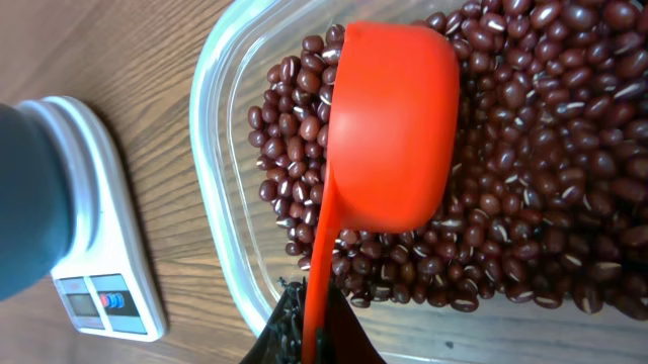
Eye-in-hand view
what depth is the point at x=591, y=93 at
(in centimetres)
8.9
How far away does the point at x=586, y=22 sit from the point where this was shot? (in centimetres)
8.5
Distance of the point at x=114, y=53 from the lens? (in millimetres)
256
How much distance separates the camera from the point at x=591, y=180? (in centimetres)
8.8
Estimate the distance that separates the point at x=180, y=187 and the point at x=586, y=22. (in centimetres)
23.2
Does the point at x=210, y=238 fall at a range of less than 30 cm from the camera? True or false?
True.
